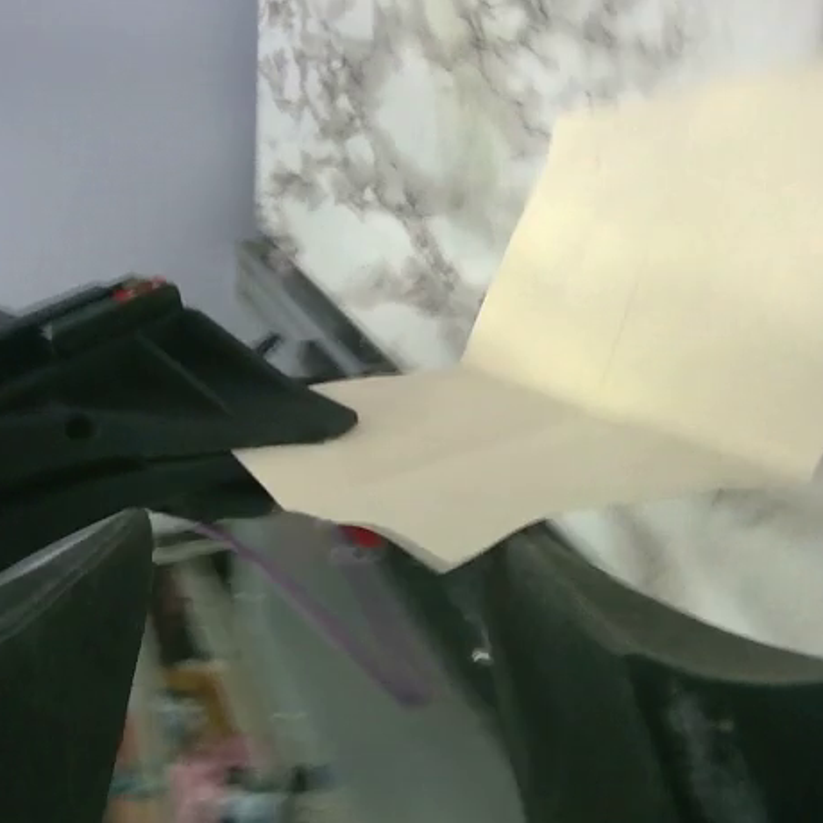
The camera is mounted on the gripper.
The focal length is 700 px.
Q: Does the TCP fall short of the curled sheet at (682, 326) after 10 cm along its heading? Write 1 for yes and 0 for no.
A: 0
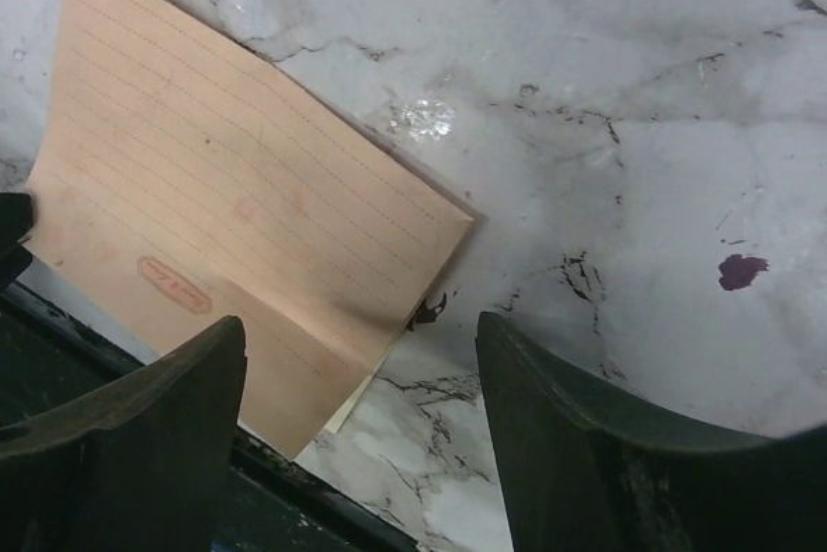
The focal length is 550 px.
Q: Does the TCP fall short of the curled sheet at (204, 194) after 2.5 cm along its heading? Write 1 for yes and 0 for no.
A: 1
